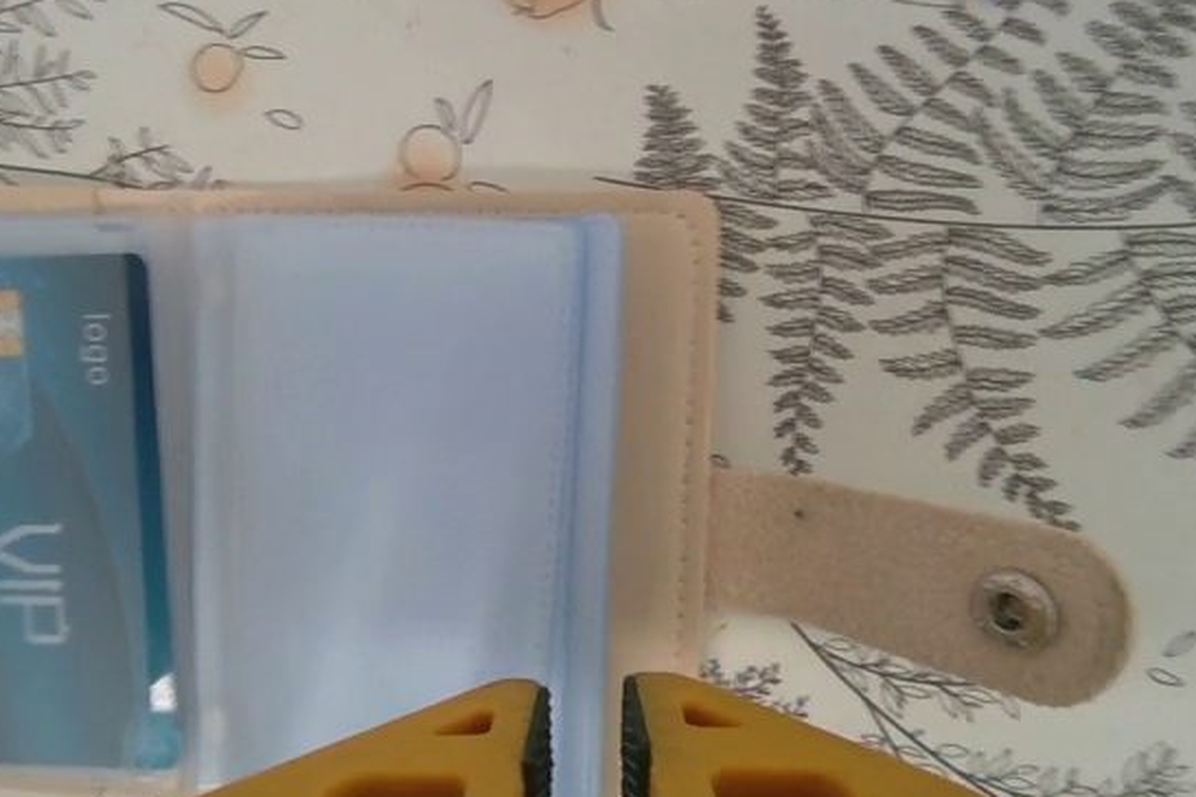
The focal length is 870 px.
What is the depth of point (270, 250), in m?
0.140
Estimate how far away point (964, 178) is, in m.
0.127
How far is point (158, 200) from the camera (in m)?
0.144
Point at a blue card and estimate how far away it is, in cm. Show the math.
Pixel: (12, 517)
Edges: (30, 255), (30, 767)
Span in pixels = 767 - 255 = 512 px
Real span ≈ 9.0 cm
Depth = focal length × real span / span in pixels = 870 × 9.0 / 512 = 15.3 cm
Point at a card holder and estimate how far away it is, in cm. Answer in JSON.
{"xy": [406, 474], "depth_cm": 13.9}
